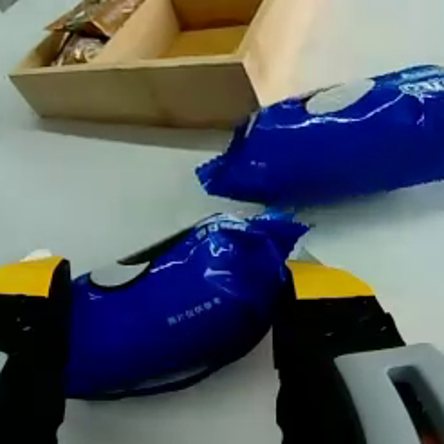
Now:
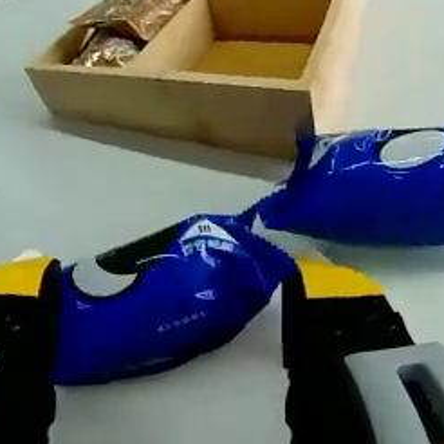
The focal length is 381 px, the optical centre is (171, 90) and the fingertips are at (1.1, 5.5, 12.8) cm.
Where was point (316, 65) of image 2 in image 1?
[253, 38]
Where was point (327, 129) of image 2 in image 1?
[274, 96]
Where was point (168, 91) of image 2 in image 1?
[127, 79]
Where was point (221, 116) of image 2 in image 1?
[175, 97]
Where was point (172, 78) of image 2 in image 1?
[126, 67]
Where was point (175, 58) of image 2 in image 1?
[137, 50]
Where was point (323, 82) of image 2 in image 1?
[264, 53]
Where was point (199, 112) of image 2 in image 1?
[157, 96]
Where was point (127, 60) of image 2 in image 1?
[93, 56]
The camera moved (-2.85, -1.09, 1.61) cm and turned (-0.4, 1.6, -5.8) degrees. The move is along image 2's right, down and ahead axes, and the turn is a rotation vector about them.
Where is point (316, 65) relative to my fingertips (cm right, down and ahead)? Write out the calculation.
Match in image 1: (253, 38)
Lens distortion: too large to triangulate
Estimated depth ≈ 15.8 cm
Right of the camera ≈ 6.4 cm
Down from the camera ≈ -1.1 cm
Offset = (right, down, depth) - fingertips = (6.4, -1.1, 15.8) - (1.1, 5.5, 12.8) = (5.3, -6.6, 3.0) cm
If I closed now, would that point be between the fingertips? no
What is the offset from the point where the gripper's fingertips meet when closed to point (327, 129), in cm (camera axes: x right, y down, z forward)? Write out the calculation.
Match in image 1: (274, 96)
Lens distortion: too large to triangulate
Estimated depth ≈ 17.7 cm
Right of the camera ≈ 7.7 cm
Down from the camera ≈ 1.9 cm
Offset = (right, down, depth) - fingertips = (7.7, 1.9, 17.7) - (1.1, 5.5, 12.8) = (6.6, -3.6, 4.9) cm
If I closed now, would that point be between the fingertips? no
